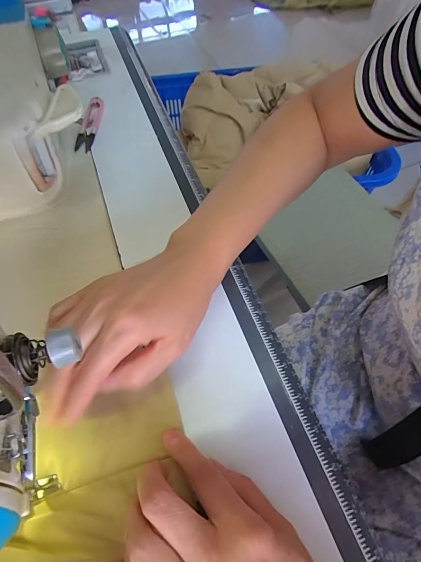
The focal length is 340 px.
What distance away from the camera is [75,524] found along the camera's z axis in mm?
212

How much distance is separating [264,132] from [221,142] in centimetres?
57.2

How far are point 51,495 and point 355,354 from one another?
0.348m

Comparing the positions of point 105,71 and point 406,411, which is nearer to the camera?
point 406,411

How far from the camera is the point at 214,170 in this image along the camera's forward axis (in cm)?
85.3

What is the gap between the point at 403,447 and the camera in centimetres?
33.9

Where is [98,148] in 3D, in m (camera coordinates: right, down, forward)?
(-0.138, -0.163, 0.425)

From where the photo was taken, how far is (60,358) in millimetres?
154

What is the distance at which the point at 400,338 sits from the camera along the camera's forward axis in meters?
0.371

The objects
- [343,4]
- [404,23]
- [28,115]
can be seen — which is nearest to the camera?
[404,23]

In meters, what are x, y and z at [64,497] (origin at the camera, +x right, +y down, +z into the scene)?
(-0.096, 0.142, 0.226)

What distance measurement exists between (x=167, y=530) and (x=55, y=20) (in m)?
2.729

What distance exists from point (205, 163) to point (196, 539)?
2.649 feet

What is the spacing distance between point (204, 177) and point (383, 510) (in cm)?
72.0

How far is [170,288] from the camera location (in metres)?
0.228

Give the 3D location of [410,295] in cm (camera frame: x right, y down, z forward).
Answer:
(13.6, 1.0, 23.3)

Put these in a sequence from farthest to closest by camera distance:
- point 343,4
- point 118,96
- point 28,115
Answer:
point 343,4, point 118,96, point 28,115

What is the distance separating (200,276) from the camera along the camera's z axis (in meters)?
0.249

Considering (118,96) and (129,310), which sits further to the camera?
(118,96)

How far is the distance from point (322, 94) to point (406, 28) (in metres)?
0.079

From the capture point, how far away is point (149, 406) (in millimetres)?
255

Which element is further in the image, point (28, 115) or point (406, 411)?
point (406, 411)

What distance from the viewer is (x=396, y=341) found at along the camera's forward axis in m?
0.371
